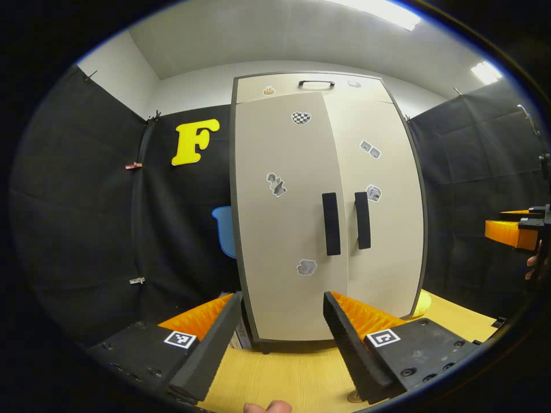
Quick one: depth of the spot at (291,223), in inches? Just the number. 15.6
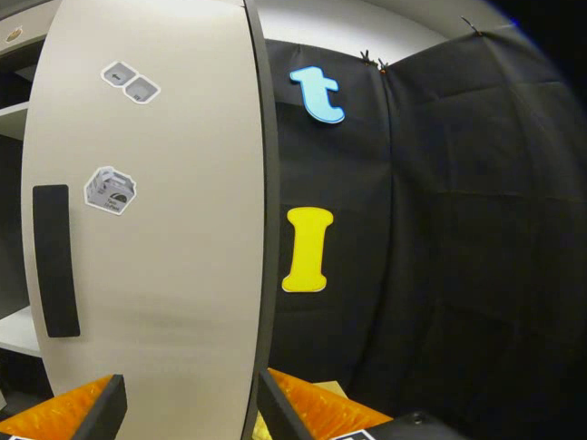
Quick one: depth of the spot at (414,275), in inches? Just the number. 42.3
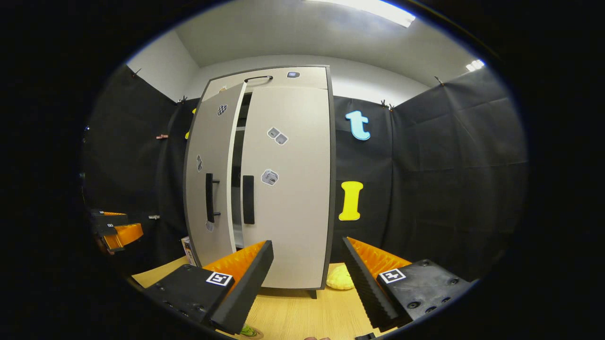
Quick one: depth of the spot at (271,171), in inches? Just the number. 16.8
